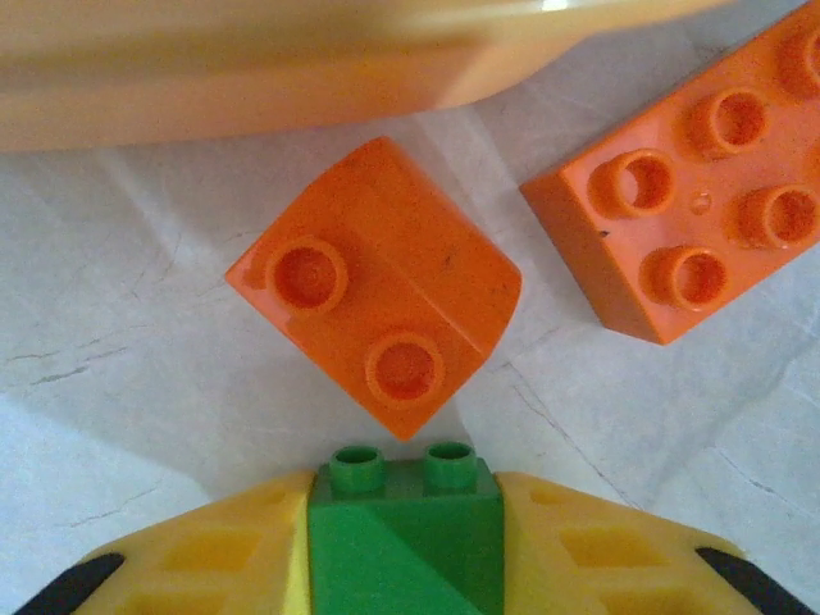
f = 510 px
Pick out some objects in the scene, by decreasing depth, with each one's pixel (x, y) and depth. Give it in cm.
orange curved toy brick: [704, 195], 7.3 cm
orange curved toy brick: [372, 270], 6.2 cm

